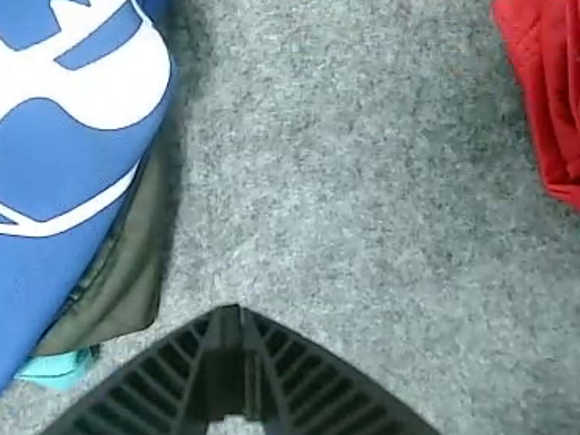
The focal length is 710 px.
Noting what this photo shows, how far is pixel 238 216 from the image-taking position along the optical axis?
253 millimetres

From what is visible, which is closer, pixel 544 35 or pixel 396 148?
pixel 544 35

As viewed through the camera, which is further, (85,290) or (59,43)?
(85,290)

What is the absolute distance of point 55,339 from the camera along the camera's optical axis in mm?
240

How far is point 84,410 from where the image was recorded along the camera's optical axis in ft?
0.330

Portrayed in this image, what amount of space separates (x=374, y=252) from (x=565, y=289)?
0.063 metres

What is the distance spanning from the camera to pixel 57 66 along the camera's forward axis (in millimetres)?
217

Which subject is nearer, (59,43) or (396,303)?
(59,43)

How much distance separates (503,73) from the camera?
239 mm

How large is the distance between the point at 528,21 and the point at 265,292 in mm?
123

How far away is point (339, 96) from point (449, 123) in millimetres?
39

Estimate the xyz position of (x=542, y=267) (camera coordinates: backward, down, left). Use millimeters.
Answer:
(-236, 16, -83)

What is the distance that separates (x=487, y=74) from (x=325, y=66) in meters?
0.055

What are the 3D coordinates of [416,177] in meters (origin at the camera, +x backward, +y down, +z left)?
(-0.242, -0.014, -0.043)

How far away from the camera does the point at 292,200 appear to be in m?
0.249

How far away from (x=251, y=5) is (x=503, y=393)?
15.8 cm

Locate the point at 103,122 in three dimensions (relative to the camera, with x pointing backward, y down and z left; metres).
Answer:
(-0.223, -0.030, 0.059)

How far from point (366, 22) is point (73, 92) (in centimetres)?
10.1

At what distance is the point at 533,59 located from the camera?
22.1cm

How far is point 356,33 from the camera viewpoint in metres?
0.246

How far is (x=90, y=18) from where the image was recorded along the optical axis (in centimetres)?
21.6
